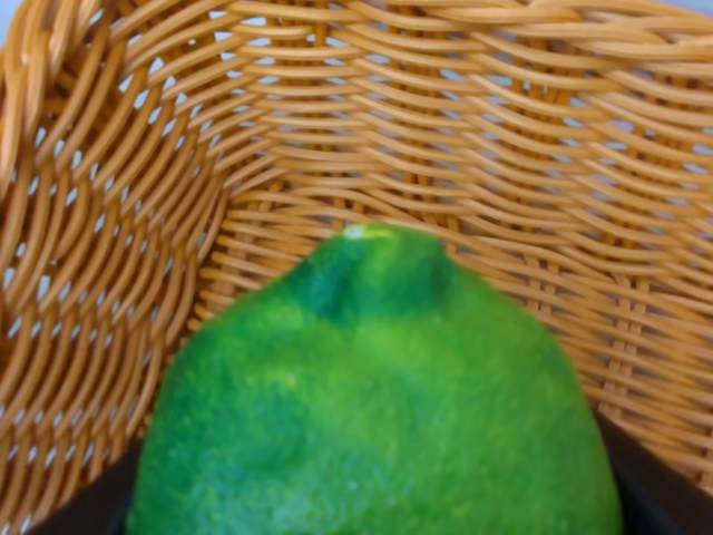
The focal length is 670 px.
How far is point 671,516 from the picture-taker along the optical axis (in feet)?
0.33

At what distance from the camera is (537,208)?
0.701 feet

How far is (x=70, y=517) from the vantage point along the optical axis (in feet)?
0.32

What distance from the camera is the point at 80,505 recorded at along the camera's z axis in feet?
0.32

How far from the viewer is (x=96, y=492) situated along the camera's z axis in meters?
0.10

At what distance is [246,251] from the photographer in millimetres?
233

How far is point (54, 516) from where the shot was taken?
8.8cm

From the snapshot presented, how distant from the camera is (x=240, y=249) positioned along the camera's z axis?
234mm
